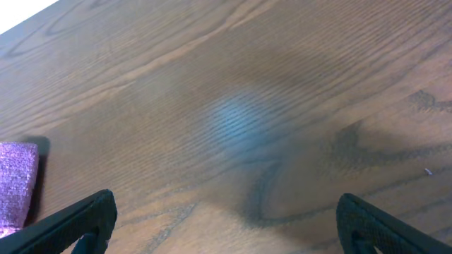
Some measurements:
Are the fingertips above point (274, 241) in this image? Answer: Yes.
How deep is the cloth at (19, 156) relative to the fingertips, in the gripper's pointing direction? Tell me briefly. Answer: Around 6.1 inches forward.
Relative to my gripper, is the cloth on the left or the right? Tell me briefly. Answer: The answer is left.
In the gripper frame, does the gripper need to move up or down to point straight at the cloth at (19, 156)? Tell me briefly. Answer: Shift down.
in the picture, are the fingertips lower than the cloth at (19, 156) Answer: Yes.
